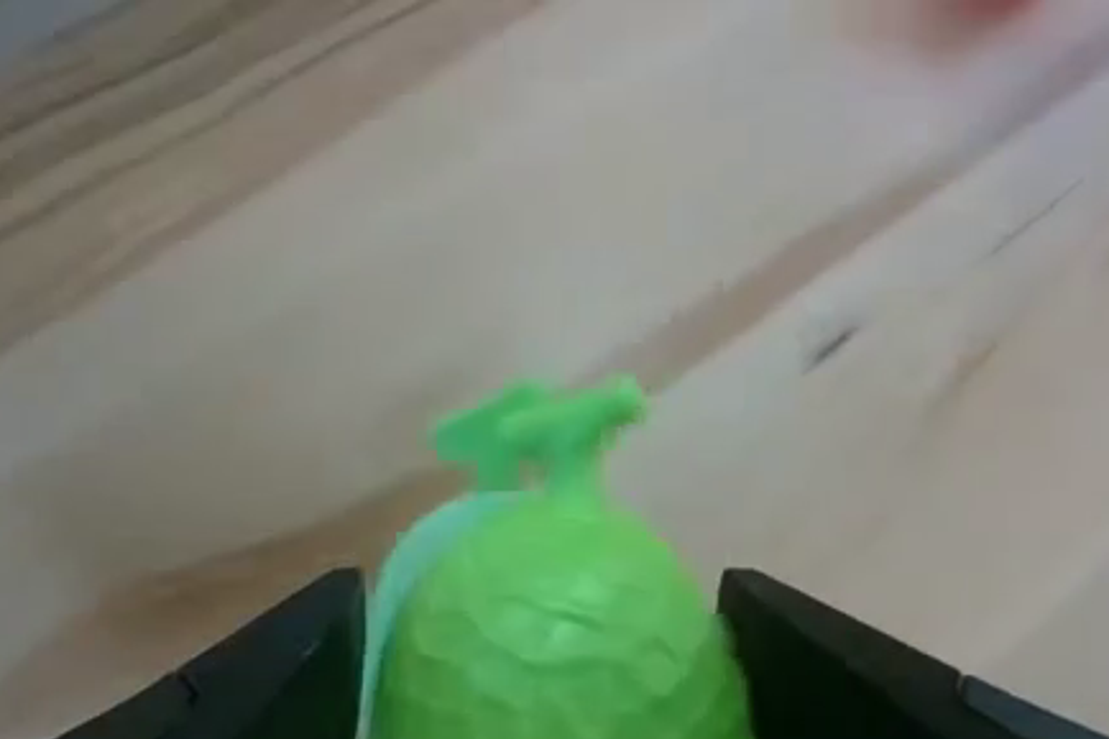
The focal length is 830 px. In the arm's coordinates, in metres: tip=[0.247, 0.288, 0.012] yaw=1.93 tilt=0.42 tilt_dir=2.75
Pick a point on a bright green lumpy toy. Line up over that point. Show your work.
Bright green lumpy toy: pixel (540, 704)
Going straight down, the gripper lands at: (560, 612)
Gap right in the image ~ -0.011 m
Gap up in the image ~ -0.004 m
Image right, in the arm's axes = (cos(yaw), sin(yaw)) = (cos(1.93), sin(1.93)) = (-0.352, 0.936)
Image up, in the arm's axes = (-sin(yaw), cos(yaw)) = (-0.936, -0.352)
Move = gap right * image right + gap up * image up = -0.011 * (-0.352, 0.936) + (-0.004) * (-0.936, -0.352) = (0.008, -0.009) m
Goal = tip + move = (0.247, 0.288) + (0.008, -0.009) = (0.255, 0.279) m
Length of the move = sqrt(0.008**2 + (-0.009)**2) = 0.012 m
Lined up before the move (within 0.02 m)? 0.012 < 0.02, so yes
